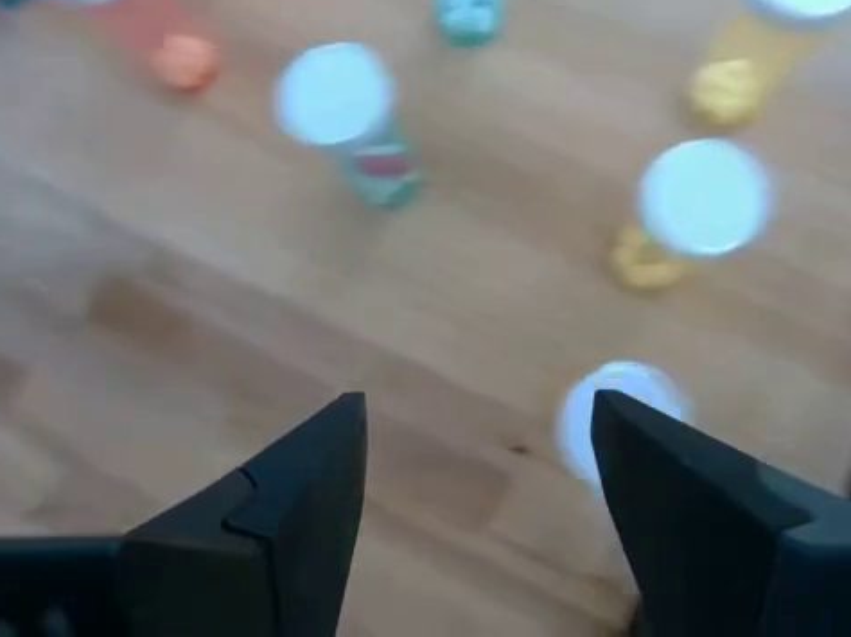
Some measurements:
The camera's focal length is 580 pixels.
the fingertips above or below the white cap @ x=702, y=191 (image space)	below
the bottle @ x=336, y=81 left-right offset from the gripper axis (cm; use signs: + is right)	-3.5
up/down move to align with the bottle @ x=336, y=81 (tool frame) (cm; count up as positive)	5.9
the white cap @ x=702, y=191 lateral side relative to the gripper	right
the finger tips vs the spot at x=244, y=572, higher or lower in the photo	higher
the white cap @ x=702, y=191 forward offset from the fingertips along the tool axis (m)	0.033
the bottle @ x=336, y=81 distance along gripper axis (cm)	5.8
